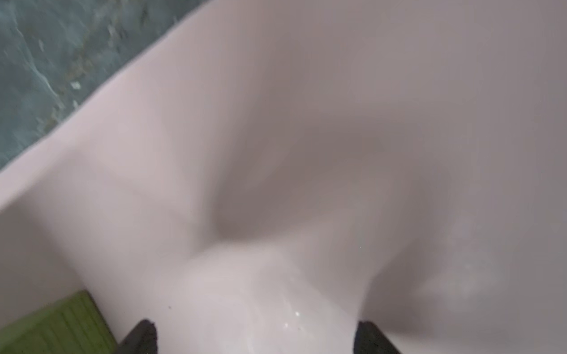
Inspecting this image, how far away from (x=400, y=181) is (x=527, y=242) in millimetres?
36

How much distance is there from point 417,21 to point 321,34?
0.025 meters

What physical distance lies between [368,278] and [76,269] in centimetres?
13.0

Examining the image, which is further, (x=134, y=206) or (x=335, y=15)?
(x=134, y=206)

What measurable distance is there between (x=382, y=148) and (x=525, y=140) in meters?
0.035

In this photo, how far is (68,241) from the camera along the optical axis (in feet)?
0.437

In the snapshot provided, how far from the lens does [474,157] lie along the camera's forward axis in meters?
0.087

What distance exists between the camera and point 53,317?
0.122 meters

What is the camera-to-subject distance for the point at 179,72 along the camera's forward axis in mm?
101

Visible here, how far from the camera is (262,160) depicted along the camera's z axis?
0.102 metres

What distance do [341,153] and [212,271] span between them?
6.6 cm

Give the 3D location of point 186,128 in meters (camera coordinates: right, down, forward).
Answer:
(-0.035, -0.017, 0.106)

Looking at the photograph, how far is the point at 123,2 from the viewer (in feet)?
0.329

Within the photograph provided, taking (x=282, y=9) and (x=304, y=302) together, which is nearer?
(x=282, y=9)

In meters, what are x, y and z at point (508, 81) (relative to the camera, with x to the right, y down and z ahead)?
(0.057, -0.023, 0.081)

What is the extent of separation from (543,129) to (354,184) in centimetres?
4.8

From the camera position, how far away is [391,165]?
0.093 m

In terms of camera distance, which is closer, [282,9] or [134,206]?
[282,9]

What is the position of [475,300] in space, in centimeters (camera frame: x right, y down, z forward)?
(5.7, 3.4, 9.7)

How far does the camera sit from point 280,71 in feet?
0.308

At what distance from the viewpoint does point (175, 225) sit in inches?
4.60
